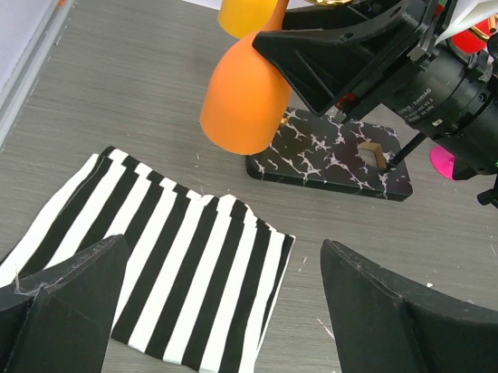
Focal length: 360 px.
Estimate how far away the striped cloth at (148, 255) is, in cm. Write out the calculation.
True size ≈ 20.2 cm
Edges: (114, 339), (178, 183)
Apparent size = √((178 - 114)² + (339 - 183)²) = 169 px
Distance = focal length · true size / apparent size = 360 · 20.2 / 169 = 43.0 cm
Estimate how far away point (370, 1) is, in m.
0.24
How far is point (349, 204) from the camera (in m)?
0.52
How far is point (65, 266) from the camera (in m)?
0.11
